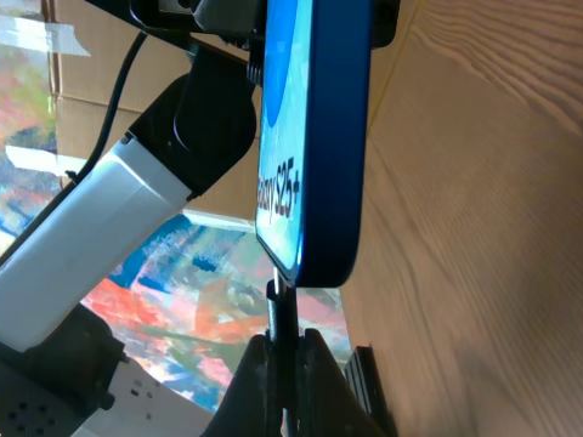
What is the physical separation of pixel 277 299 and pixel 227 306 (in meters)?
1.00

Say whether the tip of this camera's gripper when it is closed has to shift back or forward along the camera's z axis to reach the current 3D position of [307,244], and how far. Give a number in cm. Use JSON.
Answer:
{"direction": "back", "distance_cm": 4.5}

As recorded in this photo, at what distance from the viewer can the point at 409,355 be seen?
479 millimetres

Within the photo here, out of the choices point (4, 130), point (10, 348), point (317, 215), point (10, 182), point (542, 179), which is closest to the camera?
point (317, 215)

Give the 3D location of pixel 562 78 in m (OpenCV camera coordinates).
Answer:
(0.224, -0.116, 0.332)

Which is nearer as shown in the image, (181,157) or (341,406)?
(341,406)

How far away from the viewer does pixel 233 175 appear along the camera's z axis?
0.82m

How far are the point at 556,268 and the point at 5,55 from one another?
87.6cm

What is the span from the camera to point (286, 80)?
0.07 meters

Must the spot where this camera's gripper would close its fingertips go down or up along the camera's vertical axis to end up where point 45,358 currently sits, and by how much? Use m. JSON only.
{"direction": "down", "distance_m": 0.071}

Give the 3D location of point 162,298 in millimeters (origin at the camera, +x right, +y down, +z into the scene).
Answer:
(-344, 211, 1030)

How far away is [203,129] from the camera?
224mm

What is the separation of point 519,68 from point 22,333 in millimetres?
483

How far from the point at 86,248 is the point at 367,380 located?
42.7 cm

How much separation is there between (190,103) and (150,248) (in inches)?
31.11

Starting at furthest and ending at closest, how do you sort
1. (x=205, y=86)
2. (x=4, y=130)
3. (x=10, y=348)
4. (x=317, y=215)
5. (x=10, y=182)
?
(x=10, y=182) → (x=4, y=130) → (x=10, y=348) → (x=205, y=86) → (x=317, y=215)

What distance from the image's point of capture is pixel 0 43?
0.67 m

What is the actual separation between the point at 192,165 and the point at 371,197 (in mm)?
504

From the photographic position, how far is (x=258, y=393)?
2.69 inches

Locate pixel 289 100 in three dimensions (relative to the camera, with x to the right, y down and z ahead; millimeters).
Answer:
(0, -19, 65)

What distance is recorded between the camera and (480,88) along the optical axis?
44.3cm

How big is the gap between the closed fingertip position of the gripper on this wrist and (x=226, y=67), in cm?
16.8

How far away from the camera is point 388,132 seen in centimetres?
67.9

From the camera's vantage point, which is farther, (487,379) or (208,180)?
(487,379)

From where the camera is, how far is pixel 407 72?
0.65 m

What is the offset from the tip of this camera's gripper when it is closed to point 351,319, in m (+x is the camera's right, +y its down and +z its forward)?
(0.106, 0.139, 0.584)

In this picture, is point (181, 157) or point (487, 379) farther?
point (487, 379)
